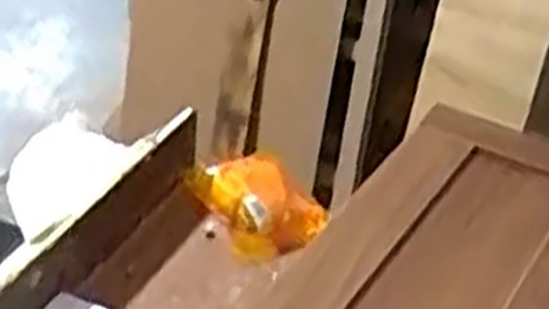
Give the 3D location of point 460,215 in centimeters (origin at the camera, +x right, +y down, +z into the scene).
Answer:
(13.0, 4.3, 74.8)

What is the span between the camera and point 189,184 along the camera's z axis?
838 millimetres

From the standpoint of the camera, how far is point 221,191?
32.52 inches

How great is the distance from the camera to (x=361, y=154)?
5.885 feet

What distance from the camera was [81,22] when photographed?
9.160 ft

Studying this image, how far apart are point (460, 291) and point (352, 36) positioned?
41.39 inches

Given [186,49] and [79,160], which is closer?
[79,160]

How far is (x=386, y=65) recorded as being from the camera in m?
1.73

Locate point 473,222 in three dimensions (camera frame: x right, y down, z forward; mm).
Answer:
(139, 47, 749)

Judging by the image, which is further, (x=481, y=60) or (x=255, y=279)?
(x=481, y=60)

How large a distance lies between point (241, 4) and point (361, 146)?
0.997 feet

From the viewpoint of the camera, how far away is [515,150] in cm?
79.4

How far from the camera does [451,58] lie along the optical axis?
1.74m

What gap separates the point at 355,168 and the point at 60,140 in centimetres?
100.6

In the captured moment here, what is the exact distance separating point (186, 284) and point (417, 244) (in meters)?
0.18

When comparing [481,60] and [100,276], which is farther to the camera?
[481,60]

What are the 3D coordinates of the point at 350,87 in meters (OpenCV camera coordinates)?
(0.121, -0.107, 1.738)

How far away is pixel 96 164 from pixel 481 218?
11.62 inches

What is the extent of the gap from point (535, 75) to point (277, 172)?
880 mm

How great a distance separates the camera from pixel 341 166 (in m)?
1.83

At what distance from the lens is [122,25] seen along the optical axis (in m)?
2.75
